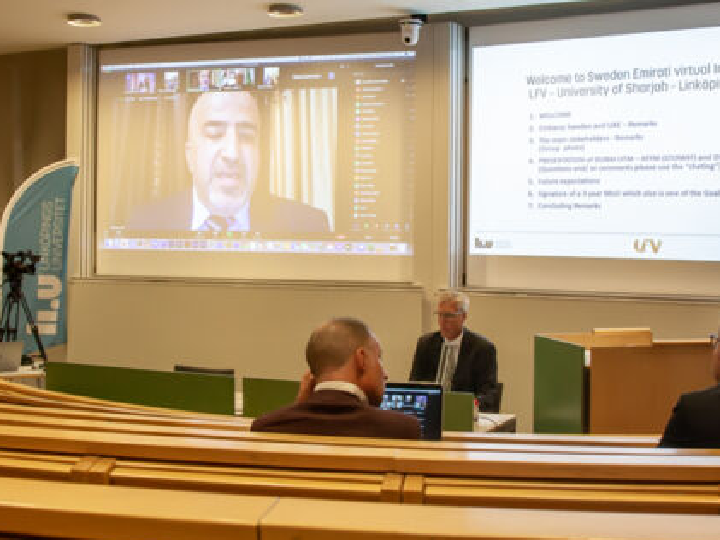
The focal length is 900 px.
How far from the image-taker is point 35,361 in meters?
6.03

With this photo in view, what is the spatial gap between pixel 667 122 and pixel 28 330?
544 cm

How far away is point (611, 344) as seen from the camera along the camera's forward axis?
3949 millimetres

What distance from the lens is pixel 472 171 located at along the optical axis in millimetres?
6949

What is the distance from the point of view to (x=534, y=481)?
1.07 m

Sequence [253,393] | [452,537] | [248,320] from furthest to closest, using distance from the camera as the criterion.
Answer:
[248,320], [253,393], [452,537]

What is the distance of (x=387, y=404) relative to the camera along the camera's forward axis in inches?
120

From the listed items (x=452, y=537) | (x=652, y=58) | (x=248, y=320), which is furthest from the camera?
(x=248, y=320)

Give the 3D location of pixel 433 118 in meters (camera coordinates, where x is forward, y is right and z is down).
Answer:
(6.96, 0.57, -1.17)

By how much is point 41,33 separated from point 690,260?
18.4ft

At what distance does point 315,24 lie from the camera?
24.4 ft

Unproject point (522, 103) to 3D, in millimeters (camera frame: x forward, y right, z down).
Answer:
(6704, 1220, -1248)

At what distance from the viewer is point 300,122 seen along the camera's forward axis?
7463 mm

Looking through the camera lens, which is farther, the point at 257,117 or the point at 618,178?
the point at 257,117

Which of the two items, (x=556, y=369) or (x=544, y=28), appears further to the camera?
(x=544, y=28)

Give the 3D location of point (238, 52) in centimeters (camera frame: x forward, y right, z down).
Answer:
(767, -101, -183)

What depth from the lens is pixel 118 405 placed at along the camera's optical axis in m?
2.39

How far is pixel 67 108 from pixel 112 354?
225cm

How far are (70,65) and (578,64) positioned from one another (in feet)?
14.8

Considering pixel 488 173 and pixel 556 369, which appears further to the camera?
pixel 488 173

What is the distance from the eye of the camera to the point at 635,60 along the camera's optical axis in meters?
6.27

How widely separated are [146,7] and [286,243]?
6.94ft

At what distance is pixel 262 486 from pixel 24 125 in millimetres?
8835
